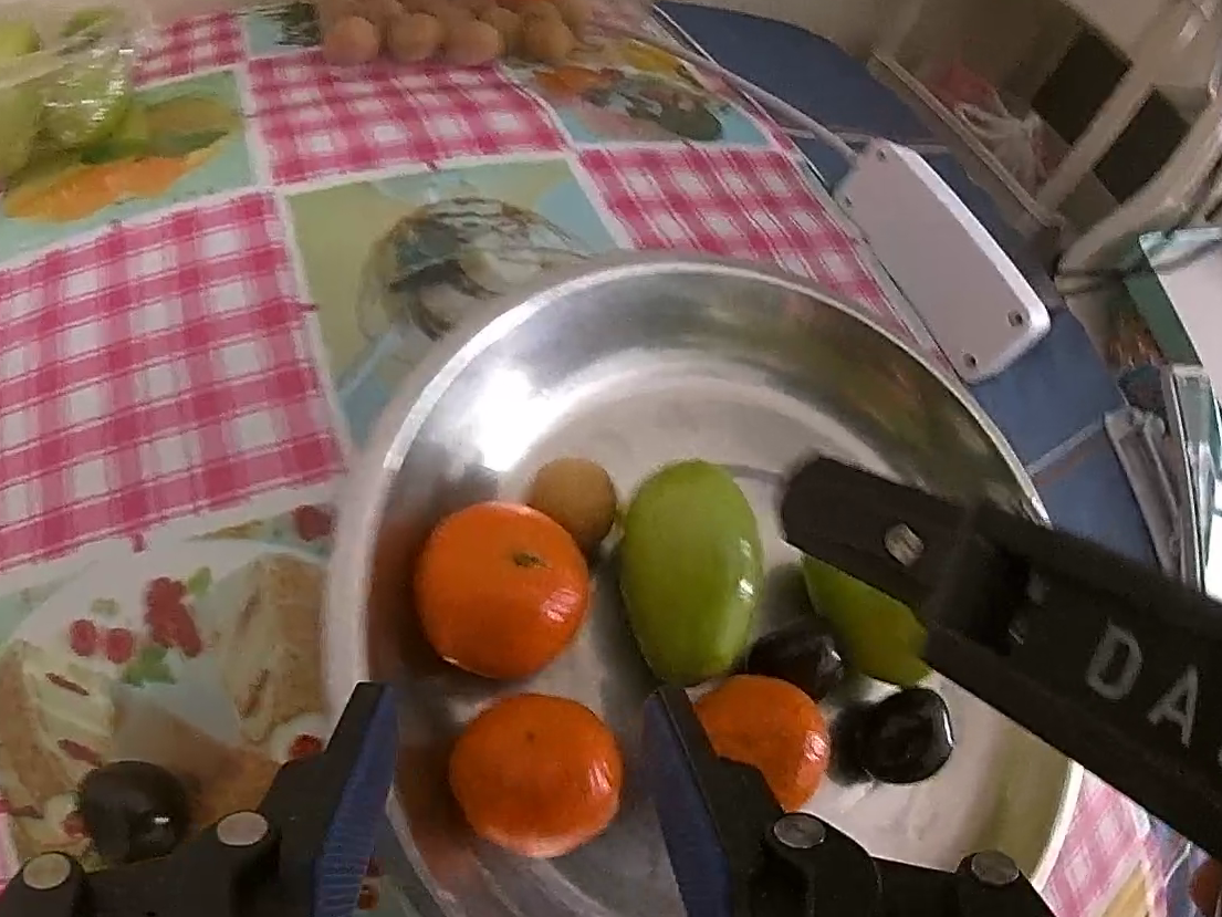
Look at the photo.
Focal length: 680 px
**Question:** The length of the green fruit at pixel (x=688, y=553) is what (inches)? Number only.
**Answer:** 2.1

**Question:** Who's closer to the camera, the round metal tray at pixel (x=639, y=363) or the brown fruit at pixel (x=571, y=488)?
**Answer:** brown fruit

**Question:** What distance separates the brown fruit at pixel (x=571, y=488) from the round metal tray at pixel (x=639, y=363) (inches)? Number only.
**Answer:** 2.3

